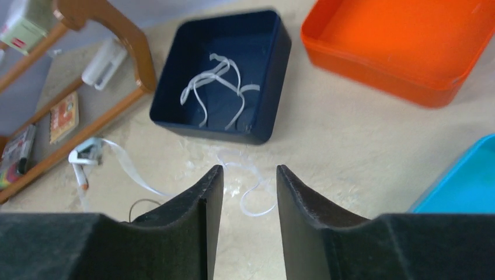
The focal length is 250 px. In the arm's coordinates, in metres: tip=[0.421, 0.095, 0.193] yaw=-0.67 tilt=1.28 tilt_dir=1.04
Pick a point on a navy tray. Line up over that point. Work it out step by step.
Navy tray: at (271, 70)
Spot straight below the gripper: (316, 203)
Error right in the image ≈ -0.033 m
Error up in the image ≈ 0.167 m
Image right, in the arm's axes = (cos(yaw), sin(yaw)) = (cos(-0.67), sin(-0.67)) = (0.784, -0.621)
Image up, in the arm's axes = (-sin(yaw), cos(yaw)) = (0.621, 0.784)
Move = error right × image right + error up × image up = -0.033 × (0.784, -0.621) + 0.167 × (0.621, 0.784) = (0.078, 0.151) m
Goal = tip + move = (0.421, 0.095) + (0.078, 0.151) = (0.499, 0.246) m
Length of the move = √(0.078² + 0.151²) = 0.170 m
Already lined up (within 0.02 m)? 0.170 ≥ 0.02, so no
